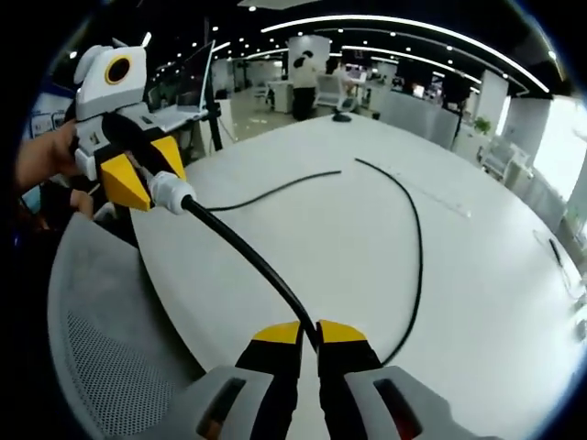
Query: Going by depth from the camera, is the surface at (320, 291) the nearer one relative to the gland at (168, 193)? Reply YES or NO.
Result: NO.
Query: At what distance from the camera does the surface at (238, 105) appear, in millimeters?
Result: 4016 millimeters.
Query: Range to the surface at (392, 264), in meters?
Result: 0.285 meters.
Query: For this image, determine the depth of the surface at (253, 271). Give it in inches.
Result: 10.7 inches.
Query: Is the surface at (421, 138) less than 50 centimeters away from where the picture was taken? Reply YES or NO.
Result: NO.
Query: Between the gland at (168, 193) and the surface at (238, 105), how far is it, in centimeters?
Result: 520.7 centimeters.
